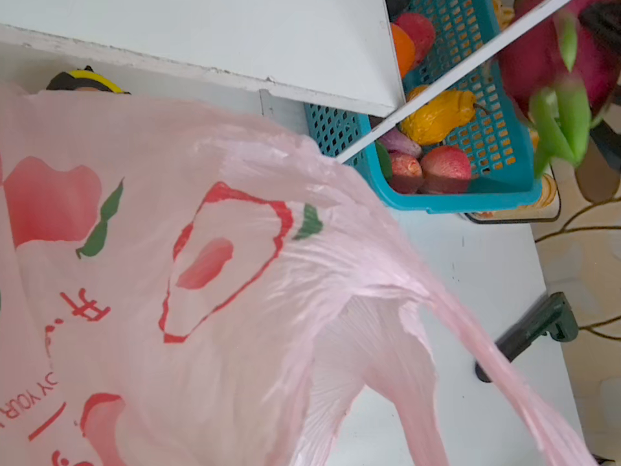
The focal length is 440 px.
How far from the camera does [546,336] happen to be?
25.73 inches

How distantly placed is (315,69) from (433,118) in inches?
11.76

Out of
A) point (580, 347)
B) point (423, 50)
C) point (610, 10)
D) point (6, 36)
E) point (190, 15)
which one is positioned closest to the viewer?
point (6, 36)

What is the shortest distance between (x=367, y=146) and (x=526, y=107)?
13.3cm

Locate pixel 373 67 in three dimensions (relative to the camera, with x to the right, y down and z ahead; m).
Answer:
(0.040, -0.103, 0.314)

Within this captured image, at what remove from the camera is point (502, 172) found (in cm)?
55.2

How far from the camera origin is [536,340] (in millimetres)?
640

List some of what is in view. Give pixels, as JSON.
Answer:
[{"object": "pink bag", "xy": [103, 326]}]

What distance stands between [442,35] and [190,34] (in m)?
0.460

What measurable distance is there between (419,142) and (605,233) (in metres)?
0.347

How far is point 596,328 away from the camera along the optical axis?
0.706 meters

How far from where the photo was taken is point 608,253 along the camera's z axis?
2.305ft

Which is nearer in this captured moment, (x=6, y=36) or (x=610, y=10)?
(x=6, y=36)

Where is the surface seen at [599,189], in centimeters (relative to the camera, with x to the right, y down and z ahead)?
(41.9, -5.4, 71.7)

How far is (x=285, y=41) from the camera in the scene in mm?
270

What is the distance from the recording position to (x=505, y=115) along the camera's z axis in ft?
1.818

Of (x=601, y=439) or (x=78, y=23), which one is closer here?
(x=78, y=23)

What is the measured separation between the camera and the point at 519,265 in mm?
666
